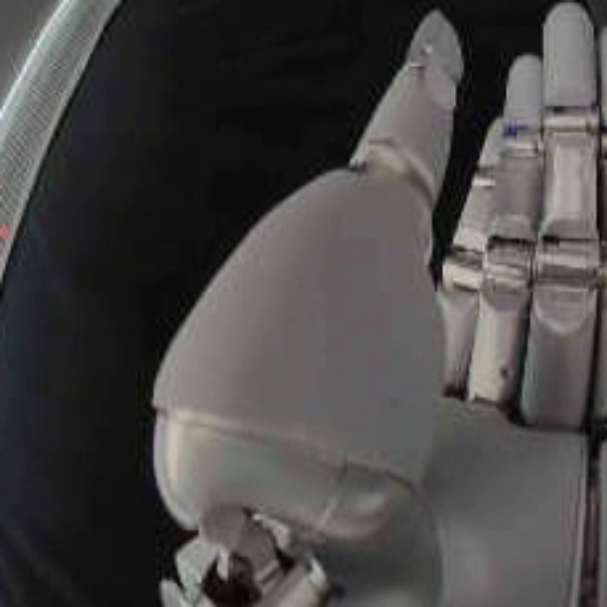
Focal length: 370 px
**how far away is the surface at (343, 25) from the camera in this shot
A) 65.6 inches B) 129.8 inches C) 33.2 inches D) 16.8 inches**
C

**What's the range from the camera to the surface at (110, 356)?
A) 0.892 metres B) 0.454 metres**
A

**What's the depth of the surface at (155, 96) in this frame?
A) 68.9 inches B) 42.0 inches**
B

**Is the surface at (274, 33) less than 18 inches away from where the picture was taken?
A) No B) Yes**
A

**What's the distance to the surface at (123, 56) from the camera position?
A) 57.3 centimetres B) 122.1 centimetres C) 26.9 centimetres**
B

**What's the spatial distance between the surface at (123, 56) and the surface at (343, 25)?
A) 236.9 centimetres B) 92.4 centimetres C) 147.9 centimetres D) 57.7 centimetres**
B

